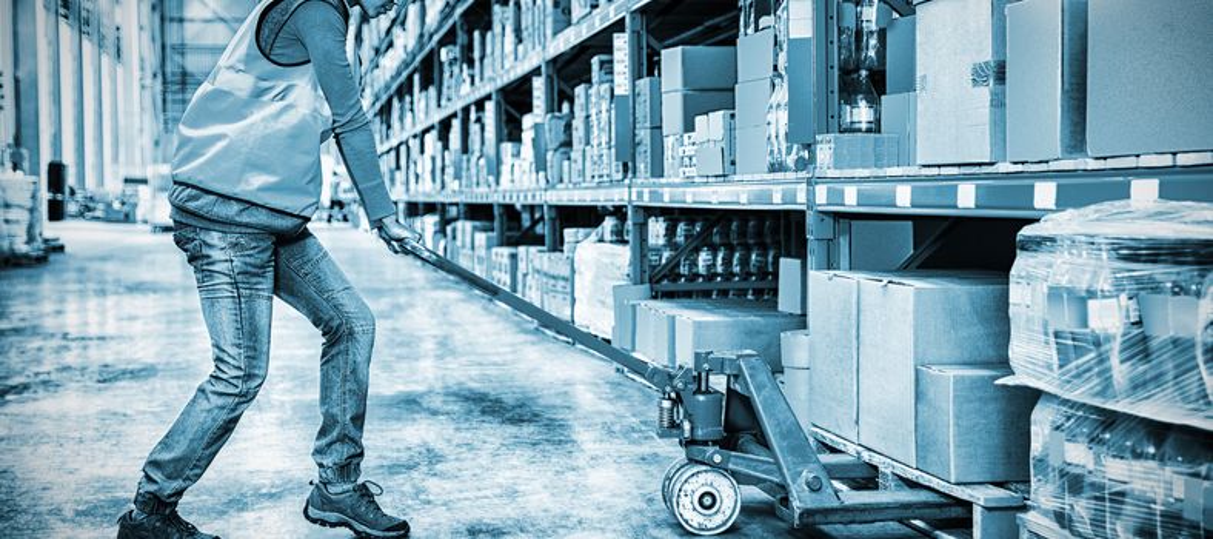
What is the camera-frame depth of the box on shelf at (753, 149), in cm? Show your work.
Edge pixels: (751, 126), (751, 174)
True size parallel to the image plane ≈ 18.8 cm
Size in the image = 174 - 126 = 48 px
Focal length ≈ 1200 px
Depth = focal length · true size / size in the image = 1200 · 18.8 / 48 = 470.0 cm
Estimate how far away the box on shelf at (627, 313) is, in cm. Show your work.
Edge pixels: (631, 283), (630, 350)
True size parallel to the image plane ≈ 34.1 cm
Size in the image = √((631 - 630)² + (350 - 283)²) = 67 px
Depth = focal length · true size / size in the image = 1200 · 34.1 / 67 = 610.7 cm
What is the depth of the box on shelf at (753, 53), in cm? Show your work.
Edge pixels: (755, 32), (755, 81)
True size parallel to the image plane ≈ 18.4 cm
Size in the image = 81 - 32 = 49 px
Depth = focal length · true size / size in the image = 1200 · 18.4 / 49 = 450.6 cm
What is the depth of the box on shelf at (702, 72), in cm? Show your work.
Edge pixels: (660, 69), (736, 66)
True size parallel to the image plane ≈ 35.1 cm
Size in the image = √((736 - 660)² + (69 - 66)²) = 76 px
Depth = focal length · true size / size in the image = 1200 · 35.1 / 76 = 554.2 cm
